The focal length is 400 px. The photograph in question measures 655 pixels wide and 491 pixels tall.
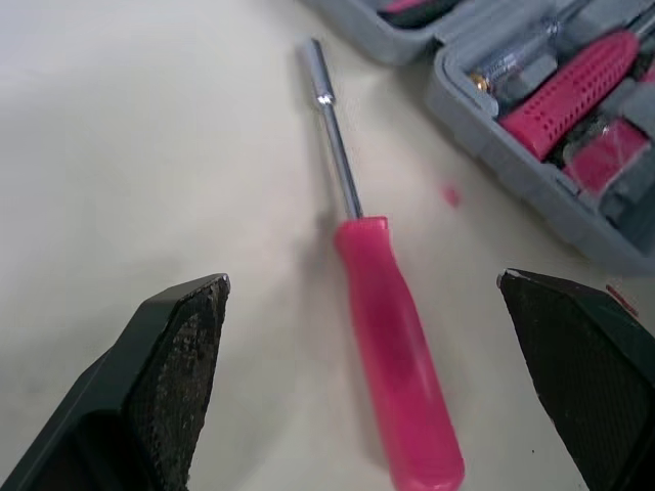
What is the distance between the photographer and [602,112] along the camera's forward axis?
0.540 ft

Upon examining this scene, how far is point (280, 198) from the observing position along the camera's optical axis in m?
0.14

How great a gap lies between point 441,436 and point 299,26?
16.3cm

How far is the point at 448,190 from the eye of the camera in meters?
0.15

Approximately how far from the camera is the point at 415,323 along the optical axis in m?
0.12

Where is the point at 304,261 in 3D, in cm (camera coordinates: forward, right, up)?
(13.2, -0.9, -0.4)

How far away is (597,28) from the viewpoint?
183mm

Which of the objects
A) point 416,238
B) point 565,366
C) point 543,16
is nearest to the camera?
point 565,366

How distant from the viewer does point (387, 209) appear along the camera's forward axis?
145 mm

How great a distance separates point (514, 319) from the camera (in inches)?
3.73

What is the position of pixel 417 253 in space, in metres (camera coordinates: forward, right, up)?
(0.141, 0.030, -0.002)

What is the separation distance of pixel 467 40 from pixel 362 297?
11.2cm

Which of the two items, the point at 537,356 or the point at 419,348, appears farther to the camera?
the point at 419,348

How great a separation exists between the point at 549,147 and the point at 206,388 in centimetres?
14.4

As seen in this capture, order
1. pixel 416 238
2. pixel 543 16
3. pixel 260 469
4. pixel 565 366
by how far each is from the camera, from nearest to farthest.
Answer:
pixel 565 366
pixel 260 469
pixel 416 238
pixel 543 16

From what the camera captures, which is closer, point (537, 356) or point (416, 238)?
point (537, 356)

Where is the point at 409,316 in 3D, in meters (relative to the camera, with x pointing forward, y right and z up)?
(0.121, 0.024, -0.021)

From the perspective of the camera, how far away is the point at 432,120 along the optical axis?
0.16m

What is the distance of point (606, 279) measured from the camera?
15.1cm

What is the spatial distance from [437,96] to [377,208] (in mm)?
53

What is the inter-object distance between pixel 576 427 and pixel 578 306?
0.02m

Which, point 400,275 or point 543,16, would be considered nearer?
point 400,275

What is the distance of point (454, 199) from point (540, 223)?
37 mm
